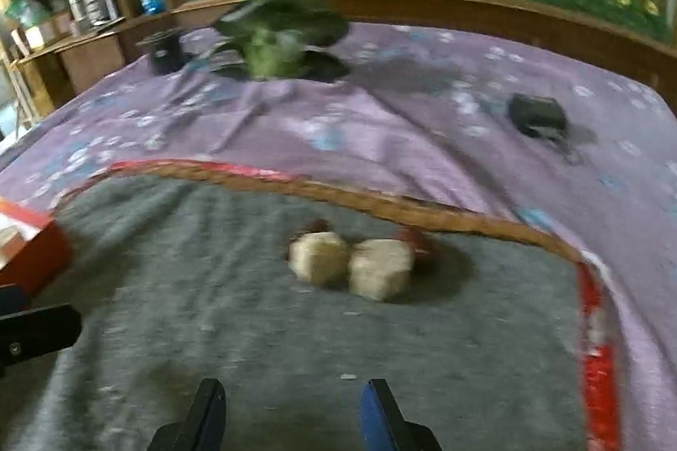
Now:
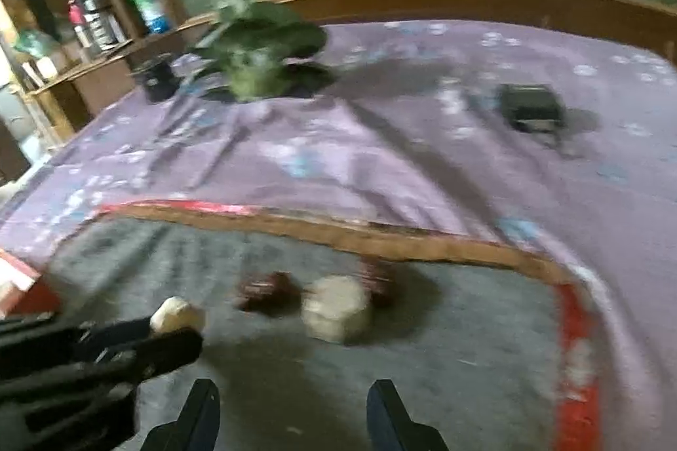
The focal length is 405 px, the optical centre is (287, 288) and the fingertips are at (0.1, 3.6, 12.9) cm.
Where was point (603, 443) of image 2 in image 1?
[617, 395]
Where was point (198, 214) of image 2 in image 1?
[227, 174]
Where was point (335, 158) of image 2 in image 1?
[362, 137]
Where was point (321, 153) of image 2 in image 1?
[347, 131]
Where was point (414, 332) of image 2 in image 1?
[453, 293]
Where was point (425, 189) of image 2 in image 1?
[452, 172]
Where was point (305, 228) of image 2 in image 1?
[342, 195]
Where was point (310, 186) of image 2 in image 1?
[339, 160]
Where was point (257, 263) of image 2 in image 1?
[295, 223]
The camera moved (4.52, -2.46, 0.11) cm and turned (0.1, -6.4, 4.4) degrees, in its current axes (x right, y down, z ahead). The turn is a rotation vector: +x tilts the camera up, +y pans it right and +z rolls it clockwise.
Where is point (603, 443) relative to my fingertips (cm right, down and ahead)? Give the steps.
In image 1: (617, 395)
Lens distortion: too large to triangulate
Estimated depth ≈ 11.5 cm
Right of the camera ≈ 12.5 cm
Down from the camera ≈ 6.1 cm
Offset = (right, down, depth) - fingertips = (12.5, 6.1, 11.5) - (0.1, 3.6, 12.9) = (12.4, 2.5, -1.4) cm
Between the fingers? no
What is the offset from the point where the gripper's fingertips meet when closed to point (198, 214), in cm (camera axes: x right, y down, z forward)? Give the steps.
In image 1: (227, 174)
Lens distortion: small
With the camera's turn undone = (227, 174) rotated by (-0.1, 6.4, -4.4) degrees = (264, 179)
Shift in x = 264 - 198 = 66 px
Pixels from centre = 264 - 287 = -23 px
Depth = (focal length × move right - pixels from centre × move ahead) / shift = (405 × 4.52 - (-23) × 0.11) / 66 = (1830.6 - (-2.53)) / 66 = 1833.13 / 66 = 27.8 cm
Right of the camera ≈ -6.2 cm
Down from the camera ≈ -5.3 cm
Offset = (right, down, depth) - fingertips = (-6.2, -5.3, 27.8) - (0.1, 3.6, 12.9) = (-6.3, -8.9, 14.9) cm
Between the fingers? no
